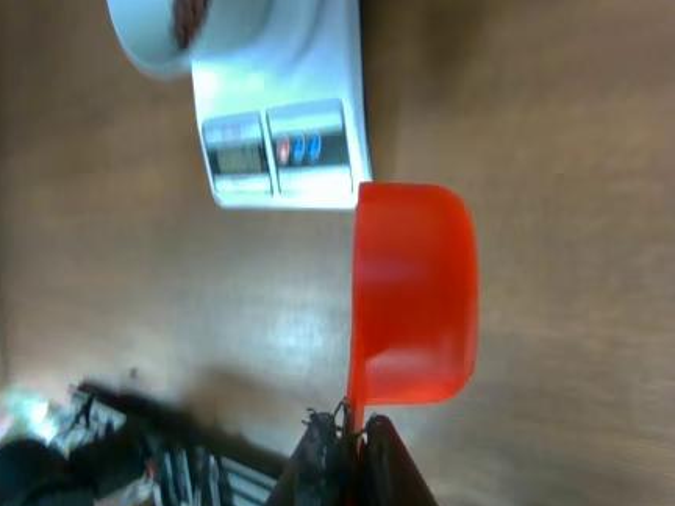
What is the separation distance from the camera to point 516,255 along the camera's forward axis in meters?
0.264

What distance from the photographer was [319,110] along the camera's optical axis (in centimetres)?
31.0

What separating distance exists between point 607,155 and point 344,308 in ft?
0.637

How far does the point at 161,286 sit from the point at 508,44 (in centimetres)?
40.3

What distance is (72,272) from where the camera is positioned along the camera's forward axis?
0.671 m

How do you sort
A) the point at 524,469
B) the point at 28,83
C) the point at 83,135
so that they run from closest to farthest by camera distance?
the point at 524,469, the point at 83,135, the point at 28,83

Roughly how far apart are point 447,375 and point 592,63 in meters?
0.193

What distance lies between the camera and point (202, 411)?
0.512m

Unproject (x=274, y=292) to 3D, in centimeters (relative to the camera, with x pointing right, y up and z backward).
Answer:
(-4.9, -3.2, -40.4)

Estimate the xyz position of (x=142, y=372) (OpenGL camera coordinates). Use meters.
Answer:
(-0.220, -0.136, -0.583)

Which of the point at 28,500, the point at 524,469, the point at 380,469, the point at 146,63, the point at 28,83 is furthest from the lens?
the point at 28,83

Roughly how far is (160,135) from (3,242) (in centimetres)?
52.6

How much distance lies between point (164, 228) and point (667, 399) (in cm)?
42.8

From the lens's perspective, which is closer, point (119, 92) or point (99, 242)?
point (119, 92)

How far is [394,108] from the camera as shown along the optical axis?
0.980 ft

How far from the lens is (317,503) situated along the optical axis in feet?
0.207

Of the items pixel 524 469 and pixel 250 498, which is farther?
pixel 250 498

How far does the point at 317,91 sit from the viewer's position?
0.307 meters

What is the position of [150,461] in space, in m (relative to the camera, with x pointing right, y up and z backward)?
(-0.193, -0.216, -0.531)

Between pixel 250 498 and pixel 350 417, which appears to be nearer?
pixel 350 417

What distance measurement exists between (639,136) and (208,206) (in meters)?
0.333

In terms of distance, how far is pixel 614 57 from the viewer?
0.218 metres

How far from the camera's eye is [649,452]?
9.33 inches
